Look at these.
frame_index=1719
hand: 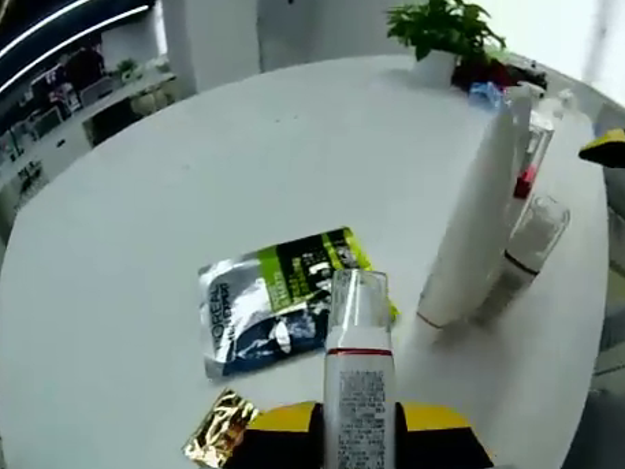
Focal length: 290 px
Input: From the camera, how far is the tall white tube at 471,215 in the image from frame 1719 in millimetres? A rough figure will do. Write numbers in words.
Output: One hundred eleven millimetres
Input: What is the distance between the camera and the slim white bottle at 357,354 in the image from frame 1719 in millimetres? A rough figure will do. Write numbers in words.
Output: One hundred eight millimetres
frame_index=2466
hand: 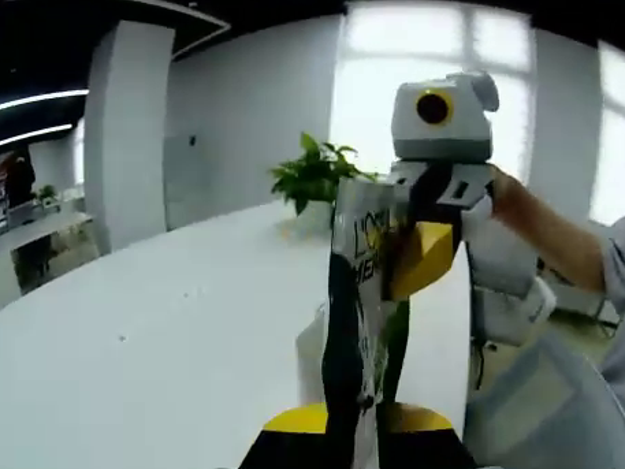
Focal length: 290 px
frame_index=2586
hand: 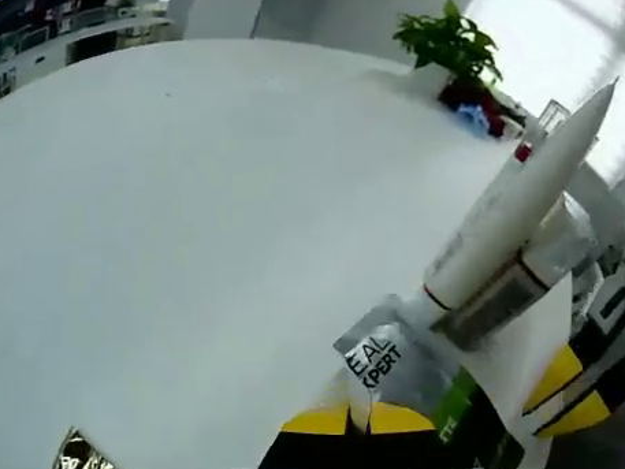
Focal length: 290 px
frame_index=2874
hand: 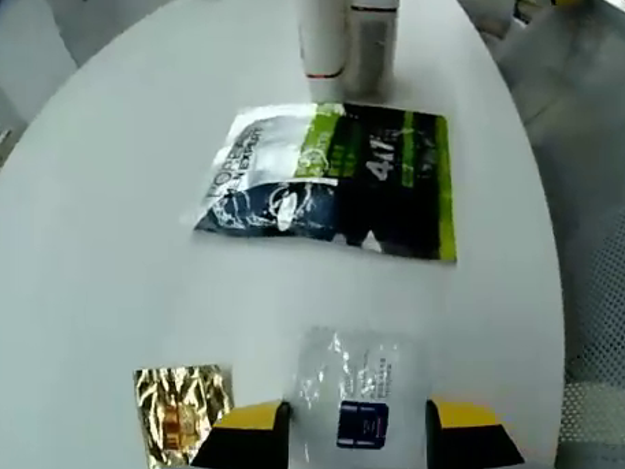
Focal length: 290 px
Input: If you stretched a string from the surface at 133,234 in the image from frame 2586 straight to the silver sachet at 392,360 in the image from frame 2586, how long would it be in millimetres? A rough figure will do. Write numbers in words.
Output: One hundred eighty-five millimetres
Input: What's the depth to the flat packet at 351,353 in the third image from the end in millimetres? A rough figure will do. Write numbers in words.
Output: Seventy-six millimetres
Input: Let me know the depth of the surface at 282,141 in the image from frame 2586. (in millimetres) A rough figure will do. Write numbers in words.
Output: Three hundred thirteen millimetres
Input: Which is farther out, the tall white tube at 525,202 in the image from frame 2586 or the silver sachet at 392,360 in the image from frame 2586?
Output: The silver sachet
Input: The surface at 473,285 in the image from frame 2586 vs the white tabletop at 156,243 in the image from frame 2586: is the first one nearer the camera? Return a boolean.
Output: True
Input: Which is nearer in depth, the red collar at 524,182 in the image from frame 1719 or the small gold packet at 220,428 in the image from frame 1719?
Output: The red collar
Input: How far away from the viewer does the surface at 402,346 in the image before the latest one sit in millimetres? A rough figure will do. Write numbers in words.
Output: One hundred forty-five millimetres
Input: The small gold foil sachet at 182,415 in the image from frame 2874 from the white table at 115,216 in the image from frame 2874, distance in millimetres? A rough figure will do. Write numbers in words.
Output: One hundred fifty-seven millimetres
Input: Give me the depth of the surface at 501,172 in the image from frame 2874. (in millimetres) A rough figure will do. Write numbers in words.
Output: One hundred sixty-five millimetres
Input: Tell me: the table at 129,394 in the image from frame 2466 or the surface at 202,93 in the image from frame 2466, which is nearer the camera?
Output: The table at 129,394 in the image from frame 2466
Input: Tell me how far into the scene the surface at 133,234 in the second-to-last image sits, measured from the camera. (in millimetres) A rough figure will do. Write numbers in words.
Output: One hundred seventy-six millimetres
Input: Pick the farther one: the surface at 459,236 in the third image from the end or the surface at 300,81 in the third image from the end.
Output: The surface at 300,81 in the third image from the end
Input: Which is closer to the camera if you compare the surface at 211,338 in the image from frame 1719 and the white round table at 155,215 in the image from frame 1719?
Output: The surface at 211,338 in the image from frame 1719
